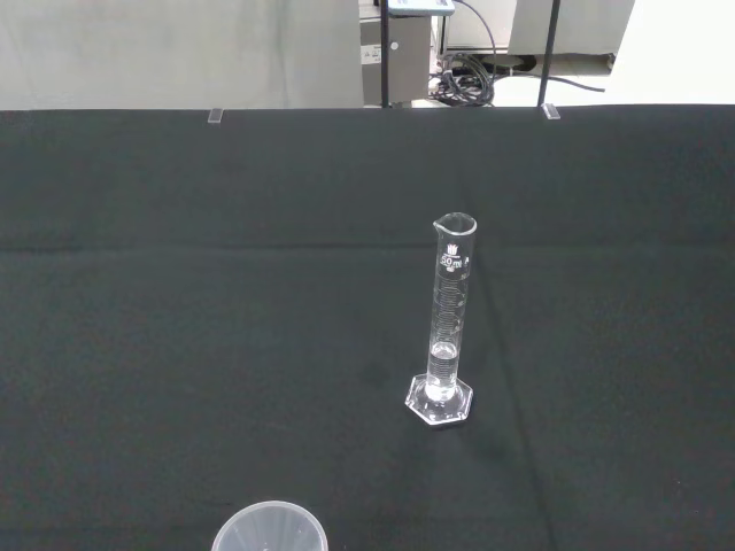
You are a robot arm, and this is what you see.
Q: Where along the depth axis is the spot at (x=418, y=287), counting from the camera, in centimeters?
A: 75.5
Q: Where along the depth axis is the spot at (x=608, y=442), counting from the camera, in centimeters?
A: 60.7
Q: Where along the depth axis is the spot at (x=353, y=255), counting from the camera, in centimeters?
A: 79.6
